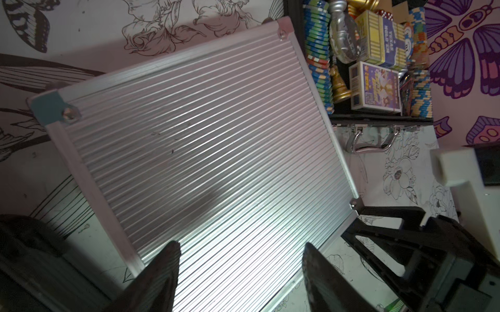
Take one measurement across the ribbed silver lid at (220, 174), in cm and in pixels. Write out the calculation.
Actual size ≈ 20.6 cm
Edges: (99, 221), (332, 131)
Size in the image = √((332 − 99)² + (221 − 131)²) = 250 px
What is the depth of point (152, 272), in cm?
7.2
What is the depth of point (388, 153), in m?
0.320
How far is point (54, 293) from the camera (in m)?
0.106
